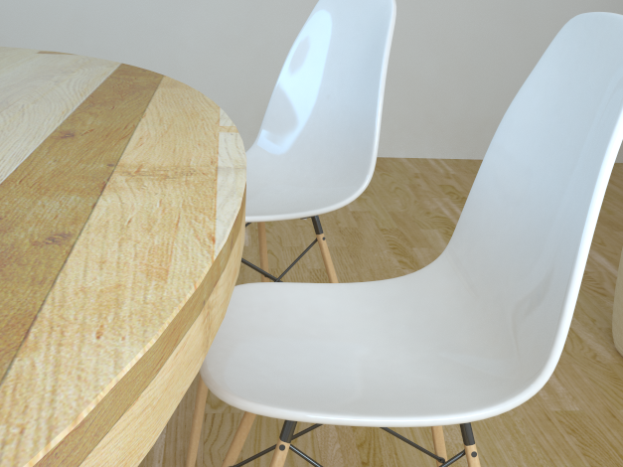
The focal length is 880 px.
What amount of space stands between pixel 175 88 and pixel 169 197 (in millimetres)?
689

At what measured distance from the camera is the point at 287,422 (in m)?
1.05

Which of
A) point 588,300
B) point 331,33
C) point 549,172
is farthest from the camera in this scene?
point 588,300

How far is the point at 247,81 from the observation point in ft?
14.0

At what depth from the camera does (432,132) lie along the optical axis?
4.45m

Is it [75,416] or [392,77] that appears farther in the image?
[392,77]

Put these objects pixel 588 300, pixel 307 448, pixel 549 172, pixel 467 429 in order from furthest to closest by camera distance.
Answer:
pixel 588 300
pixel 307 448
pixel 549 172
pixel 467 429

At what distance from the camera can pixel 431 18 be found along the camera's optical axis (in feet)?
14.0

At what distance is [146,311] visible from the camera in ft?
1.80

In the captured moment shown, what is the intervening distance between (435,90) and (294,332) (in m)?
3.35

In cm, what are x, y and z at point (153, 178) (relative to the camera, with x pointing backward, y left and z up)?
(-87, 16, 5)

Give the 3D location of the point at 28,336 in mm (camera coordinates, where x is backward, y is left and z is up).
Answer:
(-508, 160, -58)

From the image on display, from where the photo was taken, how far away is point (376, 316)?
127cm

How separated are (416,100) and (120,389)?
159 inches

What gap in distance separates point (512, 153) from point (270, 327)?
0.41 metres

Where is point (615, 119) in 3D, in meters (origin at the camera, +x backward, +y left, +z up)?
(-0.94, -0.33, 0.12)

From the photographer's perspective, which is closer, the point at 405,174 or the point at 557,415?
the point at 557,415

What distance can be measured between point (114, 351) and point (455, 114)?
4080 millimetres

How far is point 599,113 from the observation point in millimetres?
1025

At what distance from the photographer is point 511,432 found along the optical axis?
6.17 ft

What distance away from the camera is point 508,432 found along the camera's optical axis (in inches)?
74.1

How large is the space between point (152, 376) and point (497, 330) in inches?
28.1

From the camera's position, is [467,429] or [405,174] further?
[405,174]
